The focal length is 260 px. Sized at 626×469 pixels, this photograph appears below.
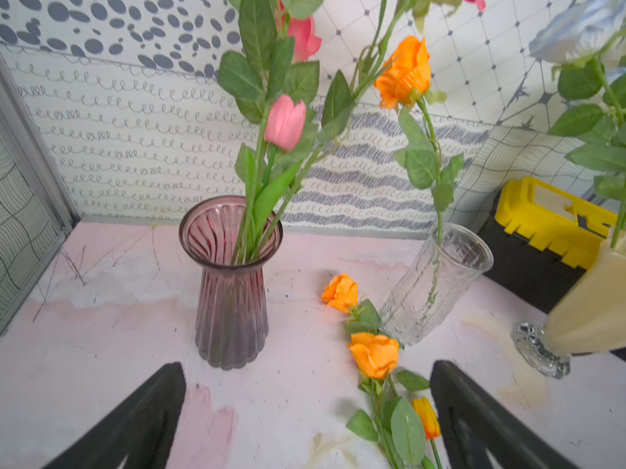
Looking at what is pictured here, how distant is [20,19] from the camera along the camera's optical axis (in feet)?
1.034

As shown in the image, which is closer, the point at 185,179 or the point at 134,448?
the point at 134,448

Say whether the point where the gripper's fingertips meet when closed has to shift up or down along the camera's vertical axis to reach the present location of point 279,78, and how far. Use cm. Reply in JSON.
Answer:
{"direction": "up", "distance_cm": 16.4}

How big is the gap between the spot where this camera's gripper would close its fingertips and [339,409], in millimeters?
324

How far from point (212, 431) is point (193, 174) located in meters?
0.387

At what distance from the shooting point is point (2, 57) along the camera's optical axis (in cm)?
33.6

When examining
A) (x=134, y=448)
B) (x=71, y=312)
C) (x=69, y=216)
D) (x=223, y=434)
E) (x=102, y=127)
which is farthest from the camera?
(x=69, y=216)

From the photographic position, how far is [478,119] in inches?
19.81

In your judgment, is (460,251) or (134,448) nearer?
(134,448)

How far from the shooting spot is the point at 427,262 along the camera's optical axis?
1.164 ft

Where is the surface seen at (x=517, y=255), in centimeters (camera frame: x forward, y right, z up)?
(53.1, 40.3, -3.8)

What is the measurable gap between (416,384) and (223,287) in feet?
1.023

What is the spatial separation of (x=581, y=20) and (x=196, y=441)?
572 millimetres

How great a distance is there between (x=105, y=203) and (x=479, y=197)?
2.701 feet

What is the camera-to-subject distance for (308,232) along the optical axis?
2.005 ft

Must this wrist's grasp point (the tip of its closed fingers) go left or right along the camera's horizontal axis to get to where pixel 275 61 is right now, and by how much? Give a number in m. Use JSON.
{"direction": "left", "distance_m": 0.027}

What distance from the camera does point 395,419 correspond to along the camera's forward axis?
0.341m

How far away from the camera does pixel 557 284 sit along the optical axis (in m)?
0.516

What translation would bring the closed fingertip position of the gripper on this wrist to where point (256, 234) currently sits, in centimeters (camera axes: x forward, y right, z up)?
(18.0, -5.8, 4.9)

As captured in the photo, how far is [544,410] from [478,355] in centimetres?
10.6

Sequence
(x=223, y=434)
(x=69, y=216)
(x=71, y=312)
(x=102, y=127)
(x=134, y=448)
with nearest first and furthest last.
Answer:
(x=134, y=448), (x=223, y=434), (x=71, y=312), (x=102, y=127), (x=69, y=216)

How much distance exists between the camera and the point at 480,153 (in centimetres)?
55.7

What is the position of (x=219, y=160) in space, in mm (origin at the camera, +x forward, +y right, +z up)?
(480, -173, 130)

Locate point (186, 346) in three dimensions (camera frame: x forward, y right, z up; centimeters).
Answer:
(37.7, -18.2, -15.0)

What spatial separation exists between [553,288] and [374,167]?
41.0 centimetres

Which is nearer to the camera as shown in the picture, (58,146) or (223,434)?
(223,434)

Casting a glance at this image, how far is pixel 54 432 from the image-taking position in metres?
0.290
